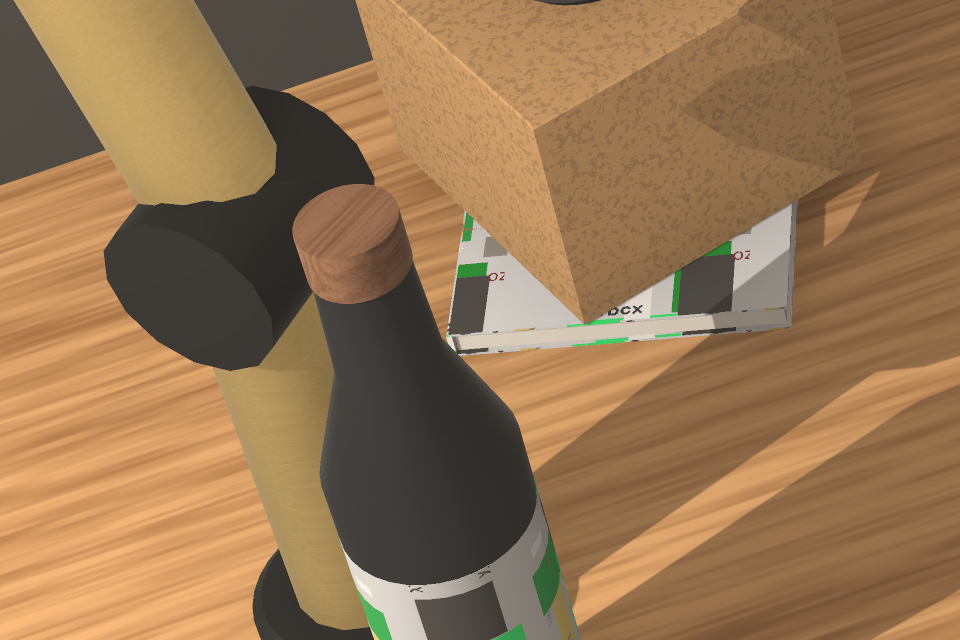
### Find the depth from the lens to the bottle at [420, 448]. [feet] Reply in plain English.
Somewhere near 3.3 feet.

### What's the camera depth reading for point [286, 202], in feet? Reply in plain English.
Somewhere near 3.4 feet.

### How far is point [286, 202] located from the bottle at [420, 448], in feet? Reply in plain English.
Approximately 0.3 feet.

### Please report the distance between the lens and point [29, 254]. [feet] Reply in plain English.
4.5 feet.

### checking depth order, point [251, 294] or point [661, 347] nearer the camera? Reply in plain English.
Going with point [251, 294].

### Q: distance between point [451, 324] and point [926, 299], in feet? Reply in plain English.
About 0.5 feet, straight-line.

